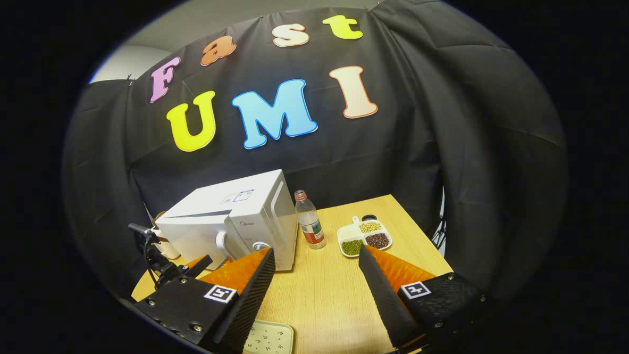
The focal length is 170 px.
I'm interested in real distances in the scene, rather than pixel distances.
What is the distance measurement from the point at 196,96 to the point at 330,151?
0.769 meters

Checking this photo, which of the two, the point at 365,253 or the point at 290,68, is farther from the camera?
the point at 290,68

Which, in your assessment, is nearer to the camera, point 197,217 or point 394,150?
point 197,217

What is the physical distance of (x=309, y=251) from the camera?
1.618 feet

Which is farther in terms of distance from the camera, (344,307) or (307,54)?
(307,54)

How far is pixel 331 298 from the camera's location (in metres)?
0.300

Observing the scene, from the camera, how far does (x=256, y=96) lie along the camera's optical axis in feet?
2.190

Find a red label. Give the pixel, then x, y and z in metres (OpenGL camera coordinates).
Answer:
[312, 237], at (-0.006, -0.202, -0.474)

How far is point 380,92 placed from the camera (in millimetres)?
652

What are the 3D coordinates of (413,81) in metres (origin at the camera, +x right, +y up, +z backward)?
(0.439, 0.485, -0.551)

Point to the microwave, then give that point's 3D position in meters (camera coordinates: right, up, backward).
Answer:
[233,220], at (-0.179, -0.108, -0.334)

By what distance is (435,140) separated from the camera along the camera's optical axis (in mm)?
582

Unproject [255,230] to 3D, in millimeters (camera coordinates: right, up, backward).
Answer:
(-129, -132, -342)

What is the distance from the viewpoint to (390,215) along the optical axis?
0.562m

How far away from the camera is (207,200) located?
0.450m

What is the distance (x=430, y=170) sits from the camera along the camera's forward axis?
25.95 inches

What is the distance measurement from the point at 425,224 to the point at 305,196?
746mm

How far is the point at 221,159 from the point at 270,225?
1.848ft

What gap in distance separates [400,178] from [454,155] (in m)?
0.299
